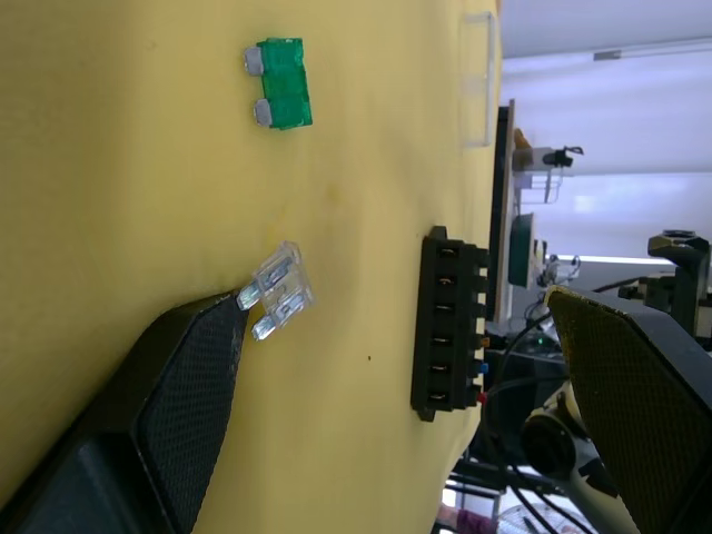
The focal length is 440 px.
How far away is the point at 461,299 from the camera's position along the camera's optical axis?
23.0cm

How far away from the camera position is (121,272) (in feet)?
0.219

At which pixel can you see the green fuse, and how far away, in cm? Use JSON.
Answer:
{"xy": [280, 98], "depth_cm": 9.5}

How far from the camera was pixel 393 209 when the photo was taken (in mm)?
183

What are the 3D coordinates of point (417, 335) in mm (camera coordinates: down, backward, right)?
(34, -229, 32)

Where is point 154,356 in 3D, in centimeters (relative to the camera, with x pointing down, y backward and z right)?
(1.3, -6.4, -3.0)

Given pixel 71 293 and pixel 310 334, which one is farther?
pixel 310 334

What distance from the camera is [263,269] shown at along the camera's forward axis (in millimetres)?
97

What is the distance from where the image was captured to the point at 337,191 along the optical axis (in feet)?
0.432

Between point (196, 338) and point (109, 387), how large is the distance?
1.4 centimetres

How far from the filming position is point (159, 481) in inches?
2.36

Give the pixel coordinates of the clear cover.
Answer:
(480, 77)

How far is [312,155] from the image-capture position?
0.383 feet

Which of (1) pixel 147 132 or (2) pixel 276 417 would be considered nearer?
(1) pixel 147 132

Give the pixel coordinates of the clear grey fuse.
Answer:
[278, 294]

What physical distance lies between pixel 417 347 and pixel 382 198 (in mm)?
92

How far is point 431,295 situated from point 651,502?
0.166m

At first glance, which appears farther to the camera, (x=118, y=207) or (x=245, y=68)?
(x=245, y=68)

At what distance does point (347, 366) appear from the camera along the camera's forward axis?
0.144 m

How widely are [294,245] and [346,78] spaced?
5.9 cm
